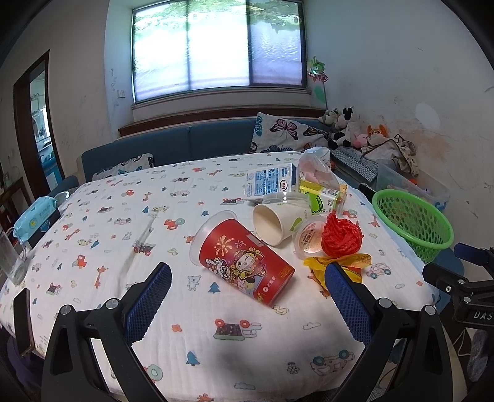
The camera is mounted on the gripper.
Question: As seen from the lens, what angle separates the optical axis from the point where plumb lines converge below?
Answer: 59 degrees

